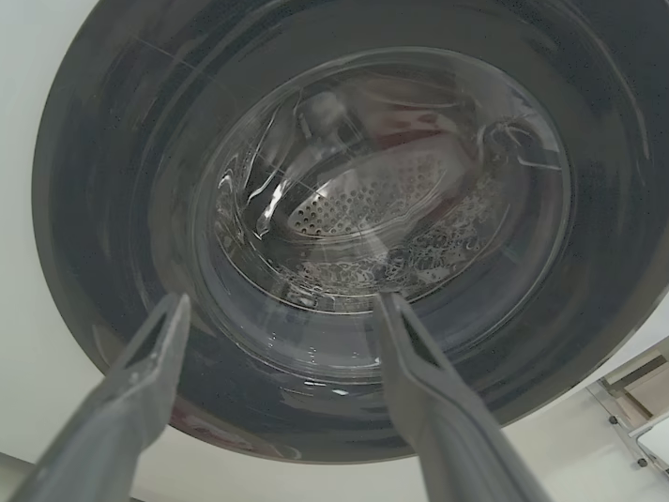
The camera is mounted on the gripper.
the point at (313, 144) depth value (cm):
33.2
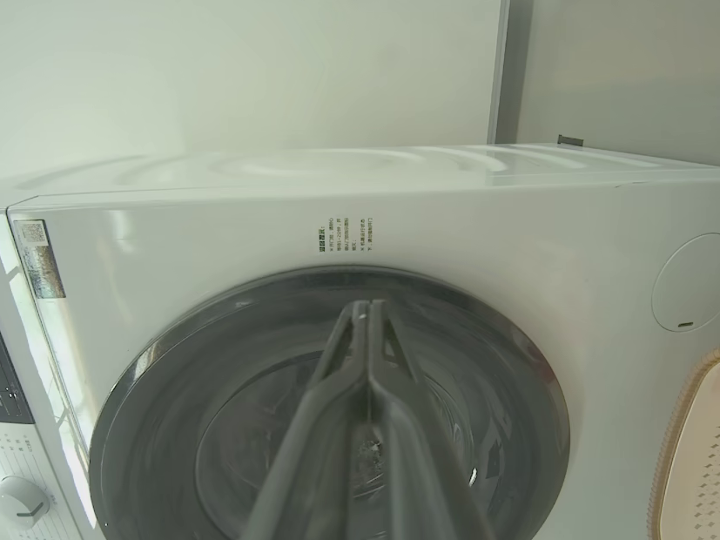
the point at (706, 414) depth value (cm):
37.3
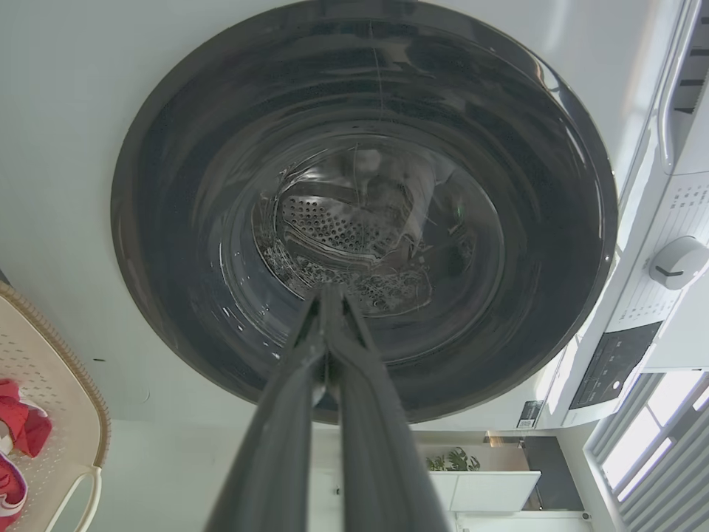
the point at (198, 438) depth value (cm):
93.3
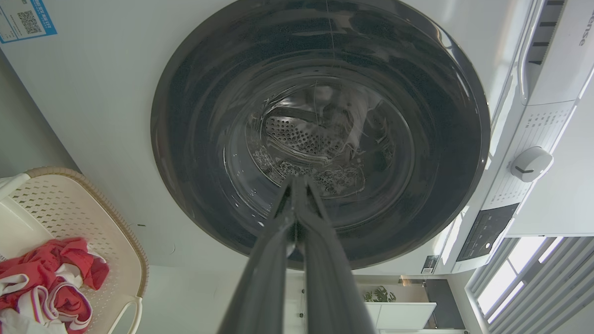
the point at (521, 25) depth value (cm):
24.3
